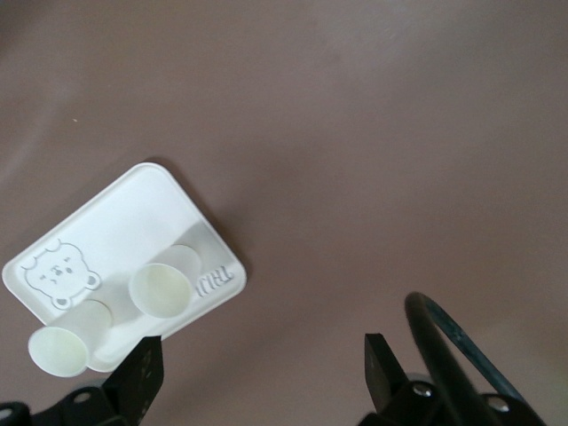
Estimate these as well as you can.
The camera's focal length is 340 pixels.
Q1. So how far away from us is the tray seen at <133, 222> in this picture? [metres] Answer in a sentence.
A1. As far as I can tell, the tray seen at <133, 222> is 0.466 m from the camera.

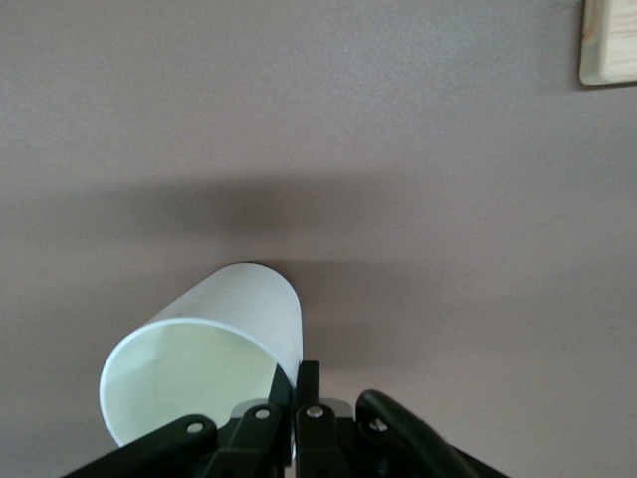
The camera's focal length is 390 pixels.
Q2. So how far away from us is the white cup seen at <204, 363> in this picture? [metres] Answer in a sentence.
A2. As far as I can tell, the white cup seen at <204, 363> is 0.191 m from the camera.

